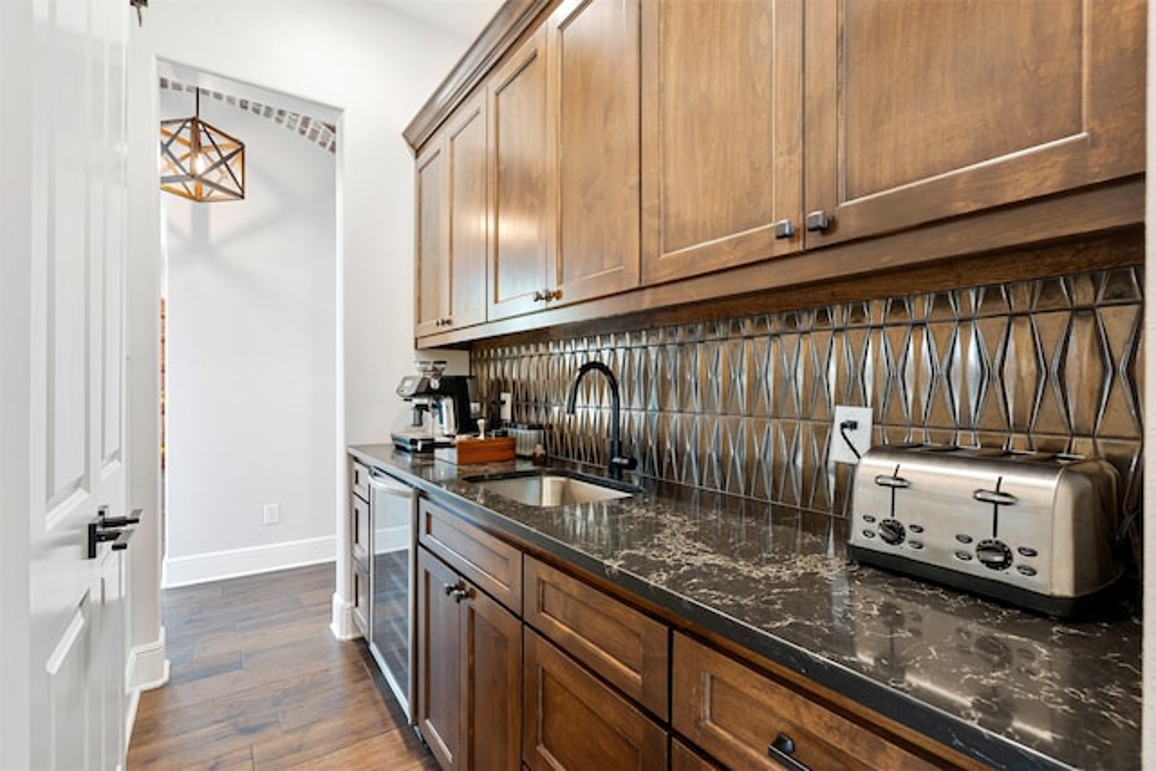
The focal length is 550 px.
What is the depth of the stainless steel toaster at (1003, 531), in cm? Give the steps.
Opposite edges: (846, 541), (1124, 565)
Physical size ≈ 38.0 cm
Size in pixels = √((1124 − 846)² + (565 − 541)²) = 279 px
Distance = focal length × physical size / size in pixels = 550 × 38.0 / 279 = 74.9 cm
